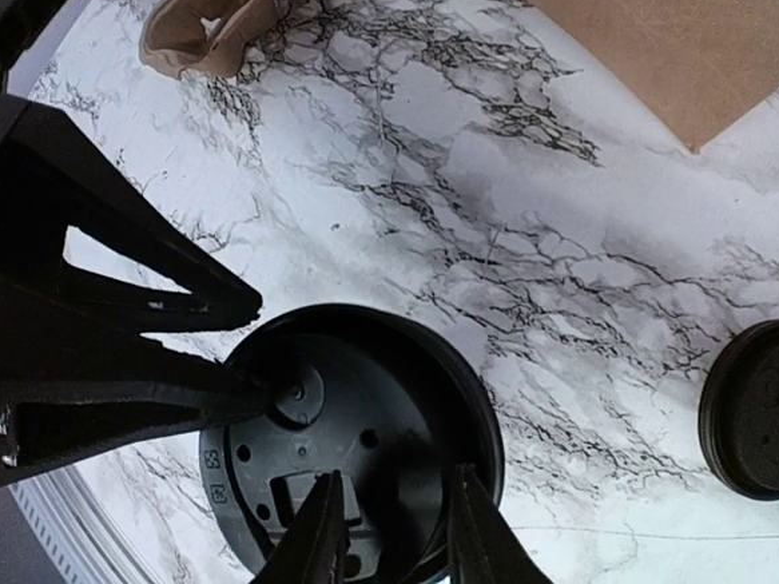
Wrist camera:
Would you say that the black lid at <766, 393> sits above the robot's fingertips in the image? yes
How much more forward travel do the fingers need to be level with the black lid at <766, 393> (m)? 0.049
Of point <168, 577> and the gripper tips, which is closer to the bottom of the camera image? point <168, 577>
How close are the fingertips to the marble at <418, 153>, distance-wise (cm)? 18.8
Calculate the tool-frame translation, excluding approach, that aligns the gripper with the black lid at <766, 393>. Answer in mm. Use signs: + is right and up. [168, -34]
